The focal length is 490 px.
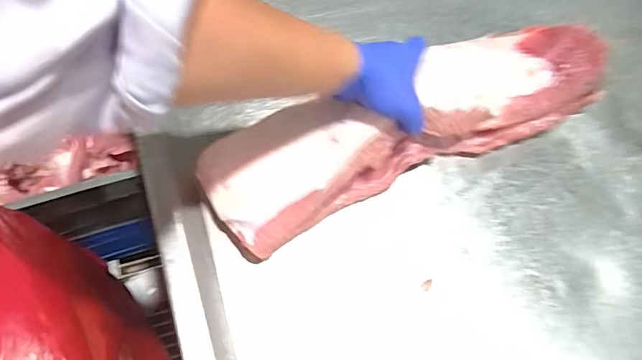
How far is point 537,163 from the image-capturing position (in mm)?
578

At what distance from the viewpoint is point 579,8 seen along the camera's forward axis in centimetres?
65.1

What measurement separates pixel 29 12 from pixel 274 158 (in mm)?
293

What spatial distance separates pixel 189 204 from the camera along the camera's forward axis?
538 mm

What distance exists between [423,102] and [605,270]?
0.28 metres

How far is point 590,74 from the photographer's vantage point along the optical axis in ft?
1.83

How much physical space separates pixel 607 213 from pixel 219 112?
0.46 meters

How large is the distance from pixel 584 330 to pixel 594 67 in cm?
29.0

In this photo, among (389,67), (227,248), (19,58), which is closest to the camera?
(19,58)

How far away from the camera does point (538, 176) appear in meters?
0.57

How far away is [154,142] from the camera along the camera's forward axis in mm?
542

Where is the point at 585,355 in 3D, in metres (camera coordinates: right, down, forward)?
(0.273, 0.181, 0.508)

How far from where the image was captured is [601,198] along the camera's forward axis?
567 mm

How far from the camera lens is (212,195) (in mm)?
510

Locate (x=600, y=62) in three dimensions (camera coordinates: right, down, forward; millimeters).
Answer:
(316, -133, 555)

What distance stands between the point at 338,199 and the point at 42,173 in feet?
2.26

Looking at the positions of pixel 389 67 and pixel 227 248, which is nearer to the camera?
pixel 389 67

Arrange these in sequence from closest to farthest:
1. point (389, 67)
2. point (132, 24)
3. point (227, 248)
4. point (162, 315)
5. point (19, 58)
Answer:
point (19, 58) < point (132, 24) < point (389, 67) < point (227, 248) < point (162, 315)

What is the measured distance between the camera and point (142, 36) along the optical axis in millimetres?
271

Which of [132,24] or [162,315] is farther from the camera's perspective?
[162,315]

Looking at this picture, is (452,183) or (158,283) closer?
(452,183)

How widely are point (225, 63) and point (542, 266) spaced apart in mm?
406

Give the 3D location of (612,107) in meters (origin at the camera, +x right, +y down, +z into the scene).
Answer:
(0.357, -0.089, 0.603)
